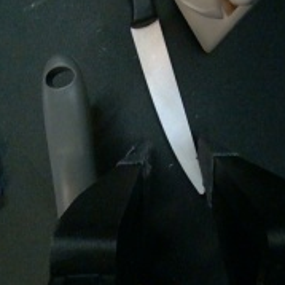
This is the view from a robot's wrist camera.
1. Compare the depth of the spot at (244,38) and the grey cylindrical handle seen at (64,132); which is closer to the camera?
the grey cylindrical handle seen at (64,132)
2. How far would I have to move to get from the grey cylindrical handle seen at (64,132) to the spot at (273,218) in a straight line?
approx. 9.2 centimetres
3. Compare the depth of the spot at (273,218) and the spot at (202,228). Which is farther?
the spot at (202,228)
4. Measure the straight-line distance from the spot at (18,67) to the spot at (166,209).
approx. 10.5 centimetres
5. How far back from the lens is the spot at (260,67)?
approx. 14.1 centimetres
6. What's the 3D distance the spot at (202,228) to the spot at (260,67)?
approx. 7.9 centimetres
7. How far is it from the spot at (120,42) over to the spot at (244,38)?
approx. 7.3 centimetres
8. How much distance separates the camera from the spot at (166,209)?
approx. 14.6 centimetres
